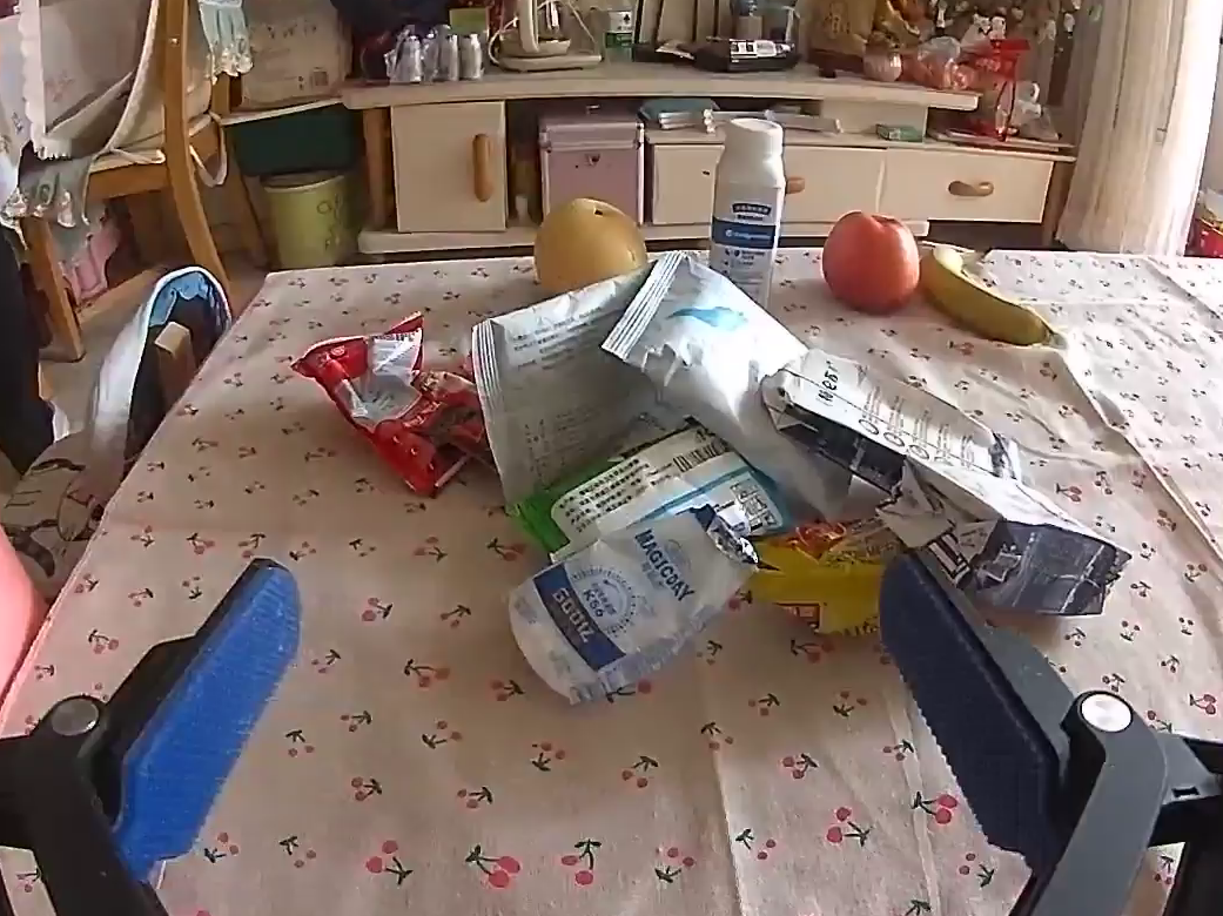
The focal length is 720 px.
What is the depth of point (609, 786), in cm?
22.1
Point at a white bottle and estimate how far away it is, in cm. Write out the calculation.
Position in the image: (746, 210)
Edges: (712, 206), (783, 213)
Span in the image = √((783 - 712)² + (213 - 206)²) = 71 px
Actual span ≈ 4.9 cm
Depth = focal length × actual span / span in the image = 720 × 4.9 / 71 = 49.7 cm
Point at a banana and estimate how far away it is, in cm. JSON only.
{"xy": [981, 293], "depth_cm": 48.3}
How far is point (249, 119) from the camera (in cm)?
142.9
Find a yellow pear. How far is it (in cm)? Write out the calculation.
Position in the image: (590, 246)
Edges: (534, 254), (639, 226)
Span in the image = √((639 - 534)² + (254 - 226)²) = 109 px
Actual span ≈ 7.6 cm
Depth = focal length × actual span / span in the image = 720 × 7.6 / 109 = 50.2 cm
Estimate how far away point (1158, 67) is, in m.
1.267
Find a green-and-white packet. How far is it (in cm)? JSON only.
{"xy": [646, 486], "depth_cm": 31.2}
